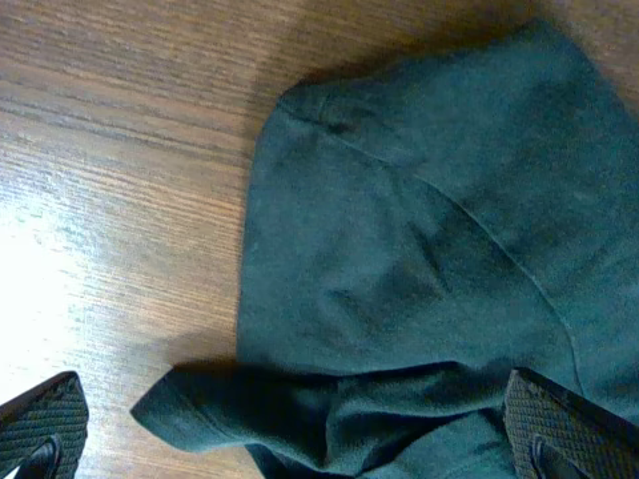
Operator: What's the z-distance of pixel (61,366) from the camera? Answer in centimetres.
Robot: Approximately 21.0 centimetres.
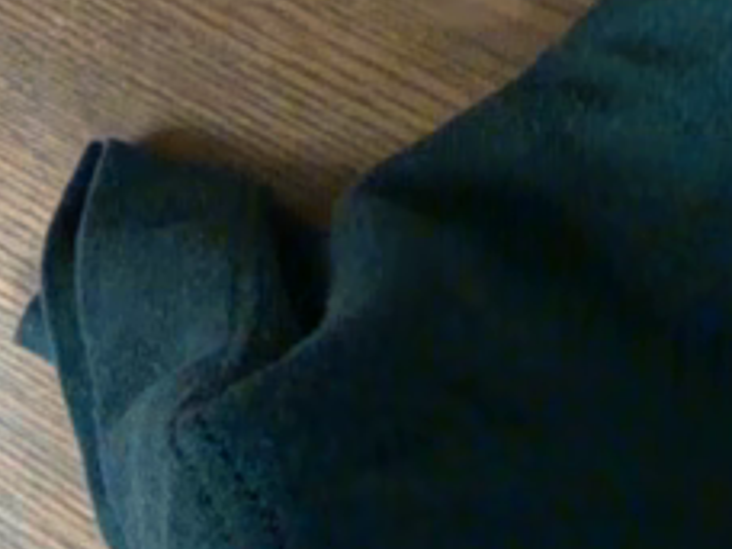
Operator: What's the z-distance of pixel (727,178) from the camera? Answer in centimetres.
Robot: Approximately 16.0 centimetres.
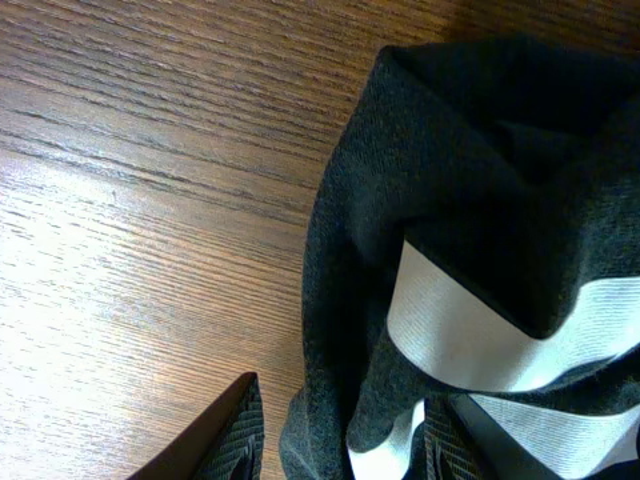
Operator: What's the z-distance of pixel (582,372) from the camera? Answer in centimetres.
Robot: Approximately 7.5 centimetres.
